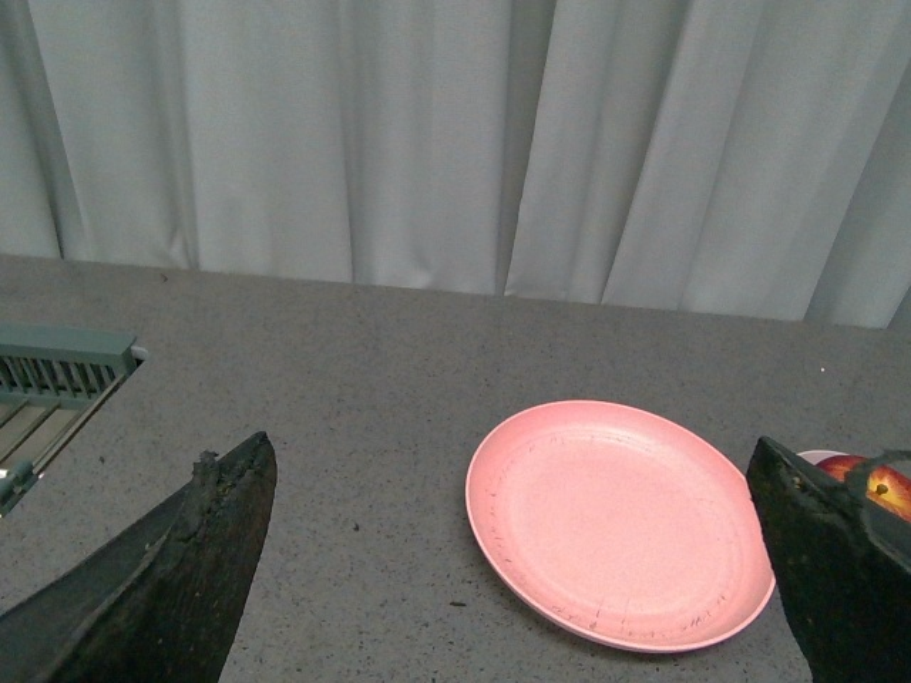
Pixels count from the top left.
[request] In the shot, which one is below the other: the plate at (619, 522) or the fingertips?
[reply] The plate at (619, 522)
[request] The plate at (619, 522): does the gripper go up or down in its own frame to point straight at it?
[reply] Down
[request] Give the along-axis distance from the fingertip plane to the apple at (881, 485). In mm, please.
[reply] Approx. 208 millimetres
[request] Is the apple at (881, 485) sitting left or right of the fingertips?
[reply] Right
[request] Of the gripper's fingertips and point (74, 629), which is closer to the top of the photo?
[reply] The gripper's fingertips
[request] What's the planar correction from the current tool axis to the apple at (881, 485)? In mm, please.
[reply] 283 millimetres right / 207 millimetres down
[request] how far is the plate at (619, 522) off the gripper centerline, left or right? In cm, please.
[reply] 11.6 centimetres right
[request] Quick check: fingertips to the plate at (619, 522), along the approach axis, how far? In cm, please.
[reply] Approx. 22.8 centimetres
